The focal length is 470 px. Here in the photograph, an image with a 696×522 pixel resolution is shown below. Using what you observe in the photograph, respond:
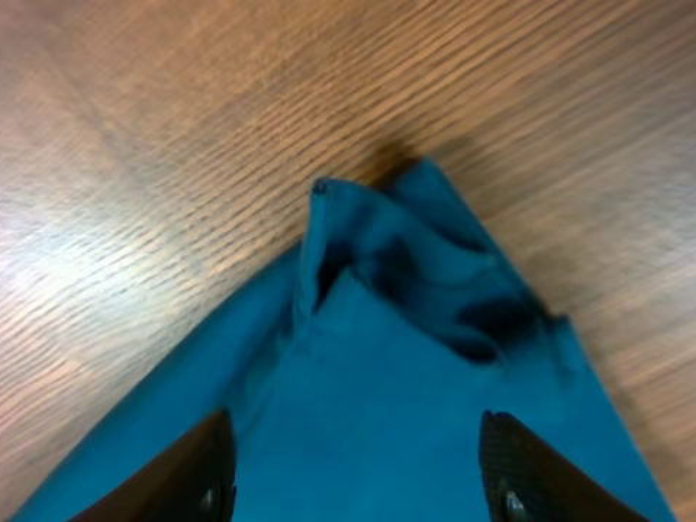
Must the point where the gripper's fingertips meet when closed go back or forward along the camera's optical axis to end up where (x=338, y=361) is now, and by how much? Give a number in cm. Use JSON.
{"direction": "forward", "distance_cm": 8.7}

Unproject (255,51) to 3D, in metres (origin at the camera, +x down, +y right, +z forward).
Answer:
(-0.070, -0.031, 0.158)

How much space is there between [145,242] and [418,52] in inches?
4.81

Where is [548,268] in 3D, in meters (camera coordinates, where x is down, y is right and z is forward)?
(0.003, 0.076, 0.173)

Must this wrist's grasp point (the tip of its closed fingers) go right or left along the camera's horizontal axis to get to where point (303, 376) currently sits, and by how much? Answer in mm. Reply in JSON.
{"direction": "left", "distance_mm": 21}

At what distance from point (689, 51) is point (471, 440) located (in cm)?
16.1

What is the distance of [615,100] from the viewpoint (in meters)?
0.152

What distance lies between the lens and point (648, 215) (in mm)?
163

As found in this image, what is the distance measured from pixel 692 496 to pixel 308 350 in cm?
18.5

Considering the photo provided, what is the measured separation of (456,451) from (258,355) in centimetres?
9.2

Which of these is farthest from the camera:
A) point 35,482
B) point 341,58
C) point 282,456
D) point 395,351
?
point 35,482

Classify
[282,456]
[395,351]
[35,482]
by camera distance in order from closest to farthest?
[395,351] → [282,456] → [35,482]

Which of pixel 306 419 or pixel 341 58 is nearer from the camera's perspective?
pixel 341 58

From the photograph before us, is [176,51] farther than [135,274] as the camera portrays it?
No

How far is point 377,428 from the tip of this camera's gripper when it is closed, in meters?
0.105

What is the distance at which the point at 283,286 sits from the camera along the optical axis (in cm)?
17.9

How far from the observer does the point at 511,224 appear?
0.554ft

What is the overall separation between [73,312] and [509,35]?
0.196m

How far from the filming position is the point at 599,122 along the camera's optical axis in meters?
0.155

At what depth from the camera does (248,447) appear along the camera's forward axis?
0.202 meters

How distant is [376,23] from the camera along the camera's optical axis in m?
0.152

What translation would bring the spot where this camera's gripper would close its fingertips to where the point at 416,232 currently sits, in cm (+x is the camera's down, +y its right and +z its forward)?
(-4.4, 2.0, 6.6)

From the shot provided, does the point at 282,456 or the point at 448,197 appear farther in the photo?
the point at 282,456

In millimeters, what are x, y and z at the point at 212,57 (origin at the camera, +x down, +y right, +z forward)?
(-69, -46, 160)

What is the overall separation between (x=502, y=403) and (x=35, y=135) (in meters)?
0.203

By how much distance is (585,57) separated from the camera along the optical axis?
0.149 m

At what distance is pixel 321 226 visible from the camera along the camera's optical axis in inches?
6.14
